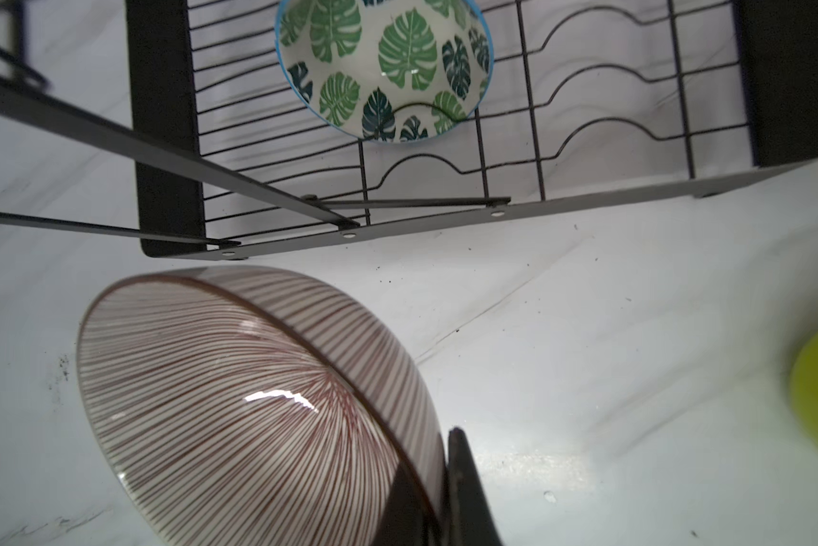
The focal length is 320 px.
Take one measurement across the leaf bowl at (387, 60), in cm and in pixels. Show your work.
Real size ≈ 12.2 cm
Edges: (282, 68), (492, 68)
Size in the image = 492 - 282 = 210 px
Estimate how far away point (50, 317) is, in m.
0.344
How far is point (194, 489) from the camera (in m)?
0.117
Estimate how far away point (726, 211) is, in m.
0.215
